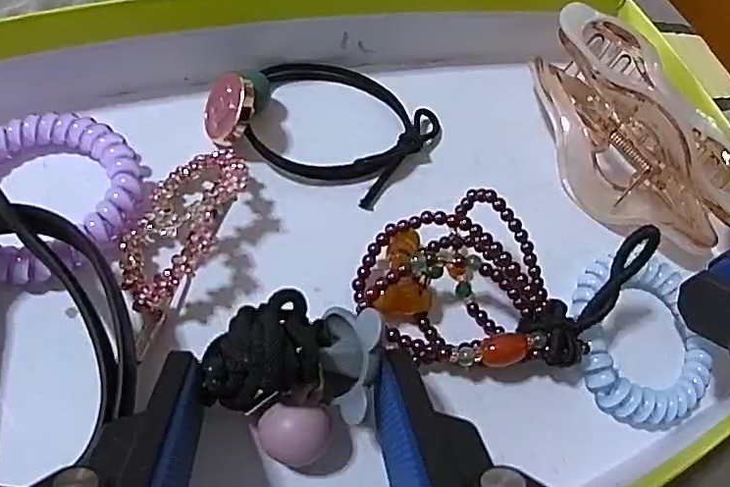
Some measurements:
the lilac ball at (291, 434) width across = 1.5 cm
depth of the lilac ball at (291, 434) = 11.6 cm
